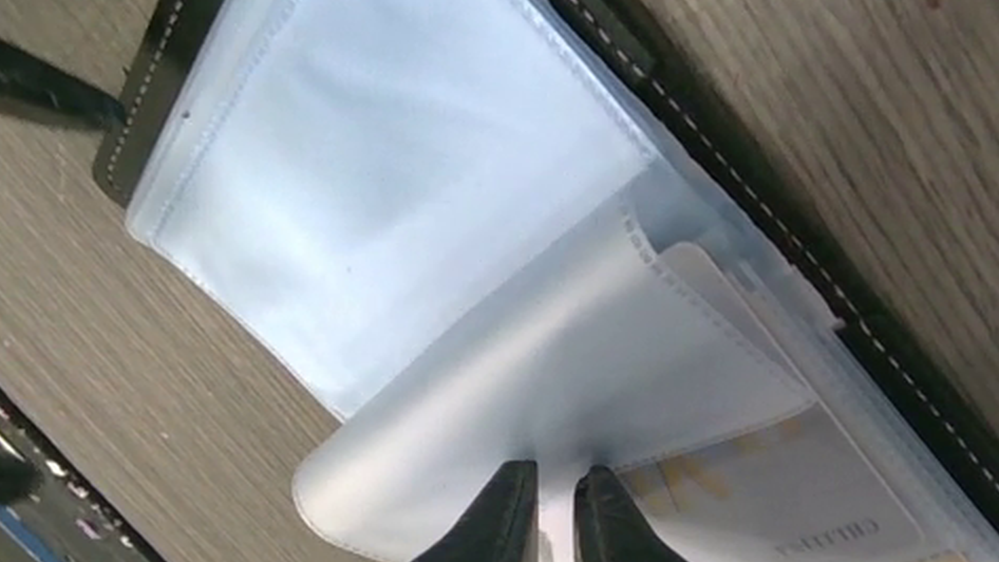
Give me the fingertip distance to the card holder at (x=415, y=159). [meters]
0.056m
